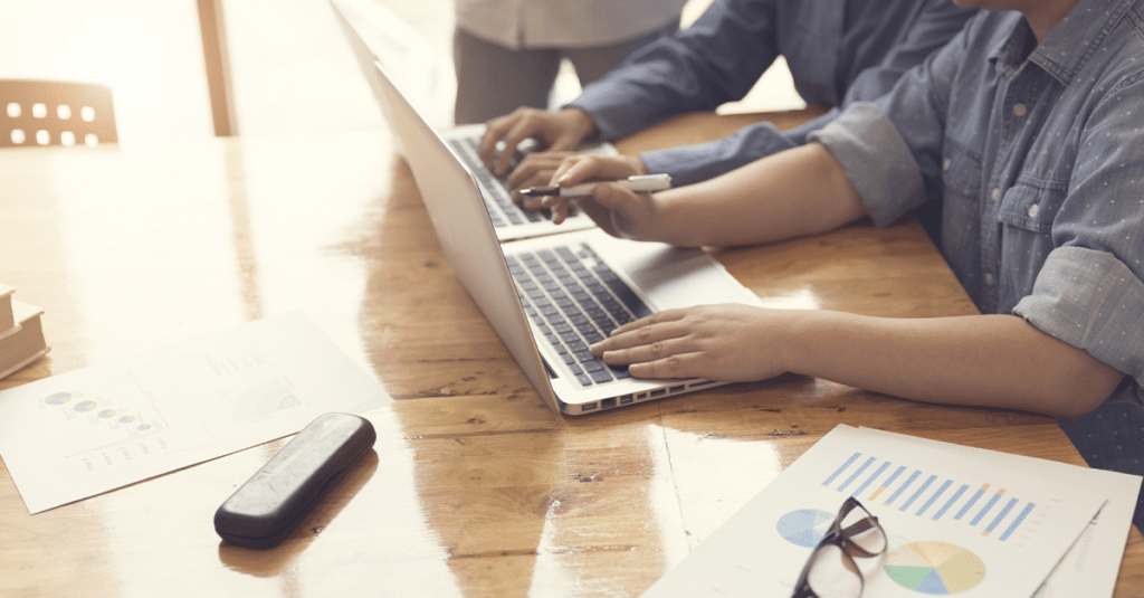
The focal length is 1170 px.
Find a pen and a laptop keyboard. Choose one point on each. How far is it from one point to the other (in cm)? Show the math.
Pen: at (589, 186), depth ≈ 104.8 cm
Laptop keyboard: at (575, 305), depth ≈ 99.5 cm
Offset in the image plane ≈ 10.7 cm
Depth offset = 104.8 - 99.5 = 5.3 cm
Distance = √(offset in the image plane² + depth offset²) = √(10.7² + 5.3²) = 11.9 cm
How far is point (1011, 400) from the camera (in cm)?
85.1
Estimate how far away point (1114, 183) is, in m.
0.855
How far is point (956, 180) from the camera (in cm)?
112.4
